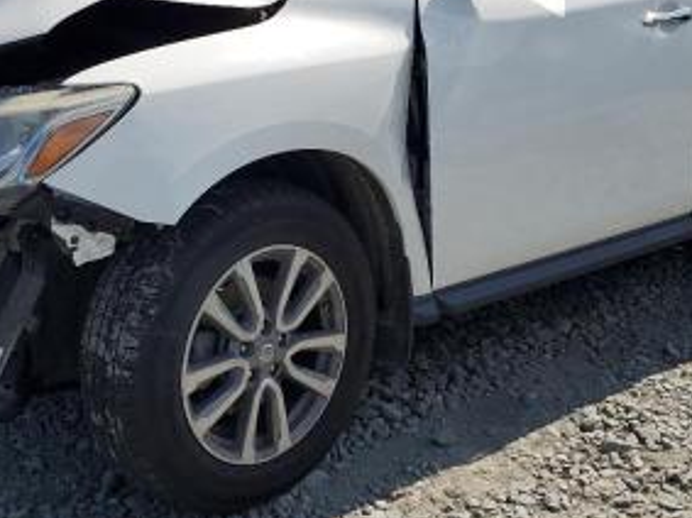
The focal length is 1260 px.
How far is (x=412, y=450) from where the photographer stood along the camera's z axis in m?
3.64

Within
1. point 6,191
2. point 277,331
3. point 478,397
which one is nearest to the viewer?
point 6,191

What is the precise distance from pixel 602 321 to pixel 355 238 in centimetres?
160

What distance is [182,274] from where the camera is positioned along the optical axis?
2880mm

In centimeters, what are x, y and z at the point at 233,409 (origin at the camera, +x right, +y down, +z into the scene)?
(-28, 37, 318)

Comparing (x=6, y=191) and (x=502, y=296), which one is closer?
(x=6, y=191)

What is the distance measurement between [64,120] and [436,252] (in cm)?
118

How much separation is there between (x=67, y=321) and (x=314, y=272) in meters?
0.63

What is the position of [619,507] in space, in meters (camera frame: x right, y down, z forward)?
(0.71, 0.64, 3.35)

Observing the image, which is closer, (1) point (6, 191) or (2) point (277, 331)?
(1) point (6, 191)

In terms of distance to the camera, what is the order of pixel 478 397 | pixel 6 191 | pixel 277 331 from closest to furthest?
pixel 6 191 < pixel 277 331 < pixel 478 397

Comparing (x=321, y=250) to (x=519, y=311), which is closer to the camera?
(x=321, y=250)

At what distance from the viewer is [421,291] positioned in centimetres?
347

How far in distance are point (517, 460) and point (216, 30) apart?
4.81ft

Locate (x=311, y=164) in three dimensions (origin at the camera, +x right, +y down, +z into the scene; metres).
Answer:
(-0.09, -0.25, 3.27)

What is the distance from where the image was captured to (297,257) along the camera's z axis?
313cm

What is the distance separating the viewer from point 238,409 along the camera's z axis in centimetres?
316

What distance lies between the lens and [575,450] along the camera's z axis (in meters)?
3.66

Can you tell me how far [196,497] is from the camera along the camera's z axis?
307 cm

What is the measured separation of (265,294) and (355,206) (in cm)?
39

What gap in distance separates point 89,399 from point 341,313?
701 mm

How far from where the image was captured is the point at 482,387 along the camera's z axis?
404 centimetres

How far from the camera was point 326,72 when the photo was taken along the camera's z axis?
10.3 feet
